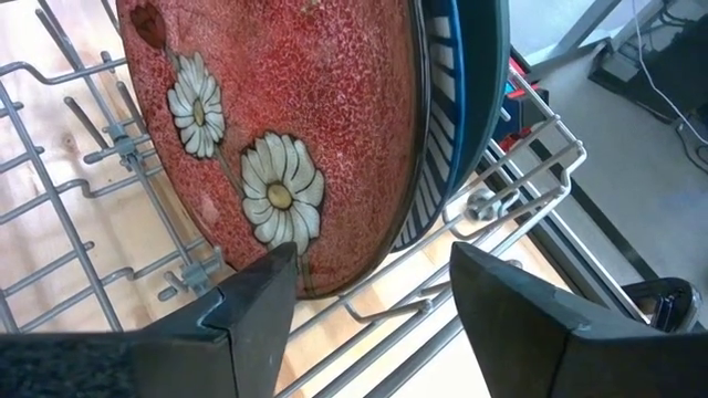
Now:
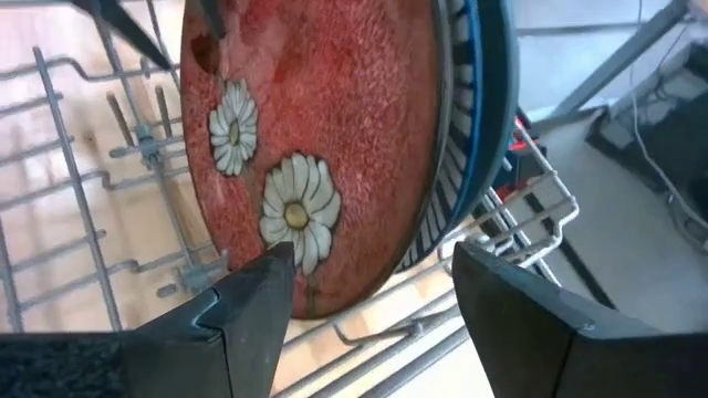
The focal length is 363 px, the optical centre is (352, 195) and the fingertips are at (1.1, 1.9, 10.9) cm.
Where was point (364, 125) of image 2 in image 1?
[338, 101]
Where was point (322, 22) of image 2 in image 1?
out of view
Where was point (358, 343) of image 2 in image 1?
[371, 320]
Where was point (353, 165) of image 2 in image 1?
[332, 143]
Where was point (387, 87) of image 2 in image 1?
[358, 59]
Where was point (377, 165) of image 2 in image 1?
[357, 142]
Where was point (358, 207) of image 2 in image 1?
[343, 185]
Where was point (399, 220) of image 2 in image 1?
[387, 200]
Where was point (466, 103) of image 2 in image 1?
[447, 62]
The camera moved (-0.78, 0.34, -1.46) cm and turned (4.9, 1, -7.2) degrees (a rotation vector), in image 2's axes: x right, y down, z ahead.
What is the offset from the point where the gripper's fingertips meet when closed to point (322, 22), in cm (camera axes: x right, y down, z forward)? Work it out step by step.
Match in image 1: out of view, so can't triangulate
Depth by eye ≈ 15.6 cm
Right of the camera = (x - centre x) * depth / focal length = (322 - 352) * 15.6 / 363 = -1.3 cm
Down from the camera = (y - centre y) * depth / focal length = (22 - 195) * 15.6 / 363 = -7.4 cm
Offset = (right, down, depth) - fingertips = (-1.3, -7.4, 15.6) - (1.1, 1.9, 10.9) = (-2.4, -9.3, 4.7) cm
If I closed now, would that point be between the fingertips? no
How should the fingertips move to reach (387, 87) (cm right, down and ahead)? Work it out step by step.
Match in image 1: (358, 59)
Lens distortion: small
Corrected for the turn = (358, 59) rotated by (-4.9, -1, 7.2) degrees = (366, 95)
Shift in x = 366 - 387 = -21 px
Pixels from centre = 366 - 352 = 14 px
Depth = (focal length * move right - pixels from centre * move ahead) / shift = (363 * (-0.78) - 14 * (-1.46)) / (-21) = (-283.14 - (-20.44)) / (-21) = -262.7 / (-21) = 12.5 cm
Right of the camera = (x - centre x) * depth / focal length = (387 - 352) * 12.5 / 363 = 1.2 cm
Down from the camera = (y - centre y) * depth / focal length = (87 - 195) * 12.5 / 363 = -3.7 cm
Offset = (right, down, depth) - fingertips = (1.2, -3.7, 12.5) - (1.1, 1.9, 10.9) = (0.1, -5.6, 1.6) cm
If I closed now, would that point be between the fingertips? no
